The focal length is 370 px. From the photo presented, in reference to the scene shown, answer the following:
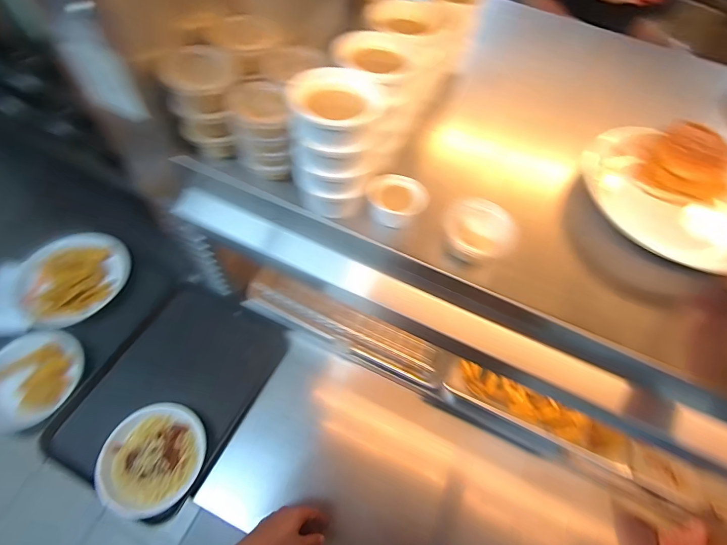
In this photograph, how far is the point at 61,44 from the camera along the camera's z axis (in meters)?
0.372

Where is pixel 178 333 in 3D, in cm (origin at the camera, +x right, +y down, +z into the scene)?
(-40.3, 13.1, 80.9)

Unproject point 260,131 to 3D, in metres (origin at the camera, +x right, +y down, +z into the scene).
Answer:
(-0.112, -0.154, 0.405)

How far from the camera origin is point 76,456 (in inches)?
27.32

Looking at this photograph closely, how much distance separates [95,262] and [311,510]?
27.42 inches

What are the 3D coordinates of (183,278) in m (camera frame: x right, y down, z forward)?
(-0.404, 0.013, 0.834)

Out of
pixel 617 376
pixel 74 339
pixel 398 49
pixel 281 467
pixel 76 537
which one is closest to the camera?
pixel 398 49

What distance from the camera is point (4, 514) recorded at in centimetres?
121.8

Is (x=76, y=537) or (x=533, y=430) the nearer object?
(x=533, y=430)

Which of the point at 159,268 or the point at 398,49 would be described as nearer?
the point at 398,49

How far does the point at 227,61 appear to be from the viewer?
40.3 centimetres

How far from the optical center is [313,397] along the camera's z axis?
1.004 meters

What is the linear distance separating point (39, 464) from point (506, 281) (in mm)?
1717

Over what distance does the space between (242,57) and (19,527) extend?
1650mm

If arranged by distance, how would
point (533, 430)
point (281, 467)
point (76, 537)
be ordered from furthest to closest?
1. point (76, 537)
2. point (281, 467)
3. point (533, 430)

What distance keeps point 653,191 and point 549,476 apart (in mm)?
697

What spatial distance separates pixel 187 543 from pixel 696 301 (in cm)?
155.0

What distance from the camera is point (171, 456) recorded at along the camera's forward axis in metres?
0.655

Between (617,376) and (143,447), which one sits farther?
(143,447)

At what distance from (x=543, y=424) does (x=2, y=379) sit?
1.027m

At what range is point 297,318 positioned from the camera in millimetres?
772

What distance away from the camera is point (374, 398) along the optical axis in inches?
40.66

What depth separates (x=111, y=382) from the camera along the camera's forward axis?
2.438ft
